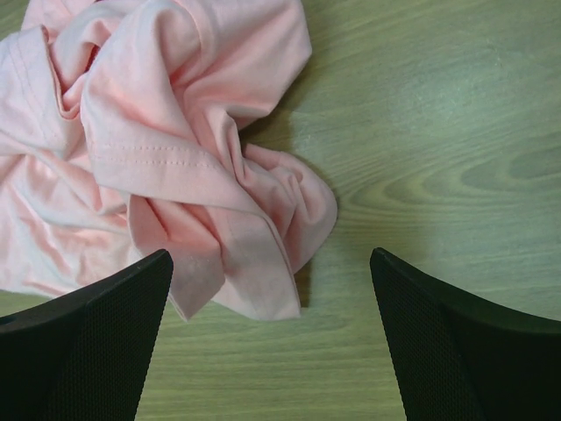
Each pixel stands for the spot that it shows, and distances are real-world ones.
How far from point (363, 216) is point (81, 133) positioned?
0.554 feet

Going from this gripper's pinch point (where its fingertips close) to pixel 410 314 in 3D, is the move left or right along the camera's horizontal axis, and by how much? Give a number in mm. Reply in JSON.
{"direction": "right", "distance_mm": 45}

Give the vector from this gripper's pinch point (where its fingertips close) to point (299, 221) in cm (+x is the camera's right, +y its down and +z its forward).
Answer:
(1.5, -1.5, 4.6)

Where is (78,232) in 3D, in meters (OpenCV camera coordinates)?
(-0.165, 0.016, 0.275)

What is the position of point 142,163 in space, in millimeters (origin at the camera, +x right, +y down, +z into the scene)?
(-64, -22, 157)

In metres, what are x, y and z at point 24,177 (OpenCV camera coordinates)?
(-0.214, -0.029, 0.281)

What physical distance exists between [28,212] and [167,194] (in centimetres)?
21.2

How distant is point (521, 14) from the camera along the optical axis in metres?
0.171

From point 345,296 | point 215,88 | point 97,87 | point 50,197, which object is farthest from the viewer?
point 50,197

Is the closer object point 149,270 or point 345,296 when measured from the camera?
point 149,270

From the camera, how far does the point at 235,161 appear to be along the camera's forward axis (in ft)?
0.563

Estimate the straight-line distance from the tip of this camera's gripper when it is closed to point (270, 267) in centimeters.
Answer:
4.1

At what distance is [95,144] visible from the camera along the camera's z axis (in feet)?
0.526

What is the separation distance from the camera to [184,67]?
0.168 metres

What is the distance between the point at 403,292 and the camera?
0.110m

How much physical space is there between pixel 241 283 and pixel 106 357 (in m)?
0.107

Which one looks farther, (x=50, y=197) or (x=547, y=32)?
(x=50, y=197)

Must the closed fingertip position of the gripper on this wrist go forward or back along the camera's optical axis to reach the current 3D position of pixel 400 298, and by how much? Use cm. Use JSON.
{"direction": "back", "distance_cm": 3.6}

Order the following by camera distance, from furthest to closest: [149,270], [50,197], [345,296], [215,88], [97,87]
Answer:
1. [50,197]
2. [345,296]
3. [215,88]
4. [97,87]
5. [149,270]

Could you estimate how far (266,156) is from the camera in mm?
208

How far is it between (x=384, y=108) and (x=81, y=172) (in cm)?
19.0

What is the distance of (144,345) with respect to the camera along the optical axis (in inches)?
4.74

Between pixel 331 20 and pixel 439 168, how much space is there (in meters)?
0.106

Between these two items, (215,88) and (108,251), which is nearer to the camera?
(215,88)

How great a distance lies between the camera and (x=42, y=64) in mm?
193

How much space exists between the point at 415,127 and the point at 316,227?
80 millimetres

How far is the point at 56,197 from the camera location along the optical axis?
0.253 meters
